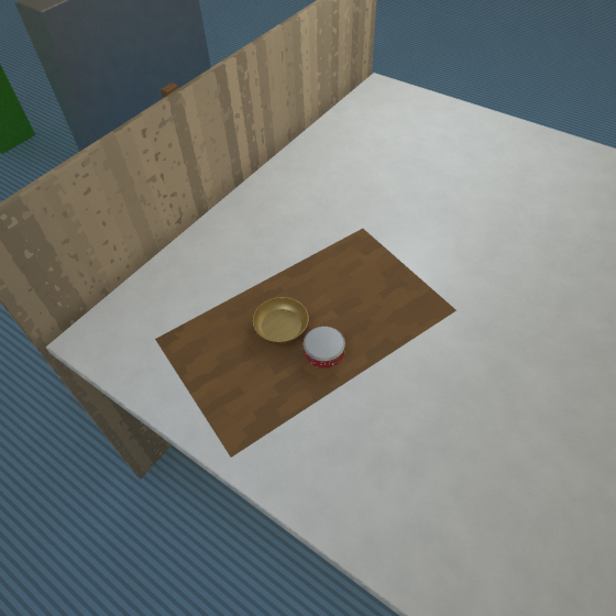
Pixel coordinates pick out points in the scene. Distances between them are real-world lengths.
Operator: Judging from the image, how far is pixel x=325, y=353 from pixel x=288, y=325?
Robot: 0.12 m.
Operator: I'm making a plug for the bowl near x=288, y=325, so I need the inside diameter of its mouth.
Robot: 0.11 m.
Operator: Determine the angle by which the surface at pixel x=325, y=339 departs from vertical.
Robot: 90°.
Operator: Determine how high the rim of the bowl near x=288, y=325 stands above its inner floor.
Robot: 0.02 m.
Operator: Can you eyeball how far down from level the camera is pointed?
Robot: 52°.
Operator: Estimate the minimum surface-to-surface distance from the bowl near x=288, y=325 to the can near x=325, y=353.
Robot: 0.01 m.
